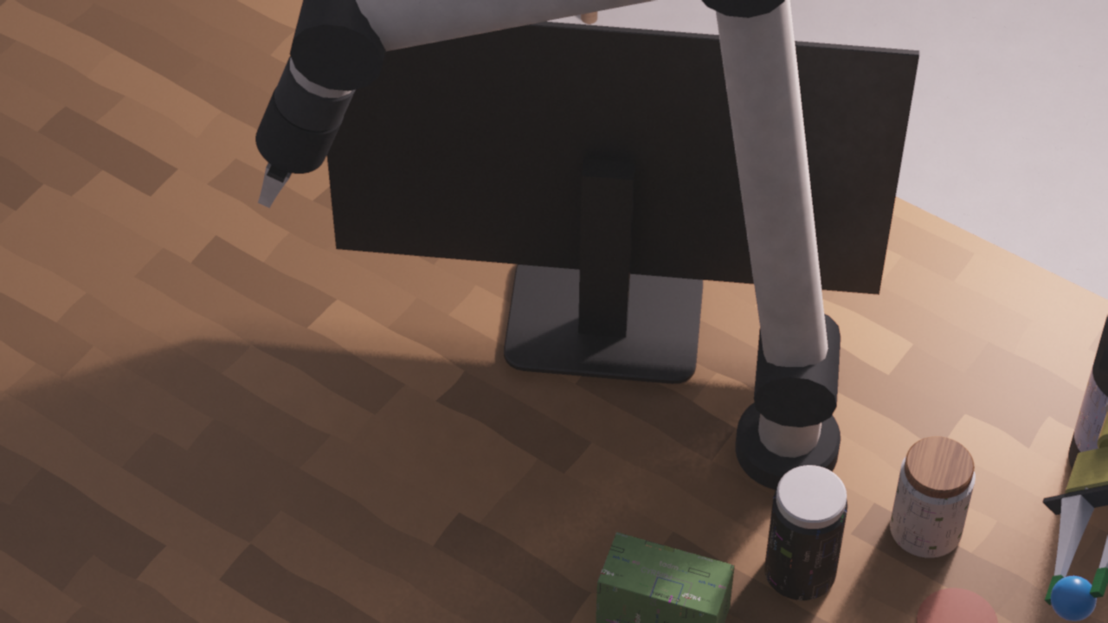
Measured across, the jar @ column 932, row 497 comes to 0.08 m.
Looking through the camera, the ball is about 2.20 m away.
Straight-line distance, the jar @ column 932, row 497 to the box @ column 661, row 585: 0.30 m.
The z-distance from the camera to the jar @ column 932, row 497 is 2.60 m.
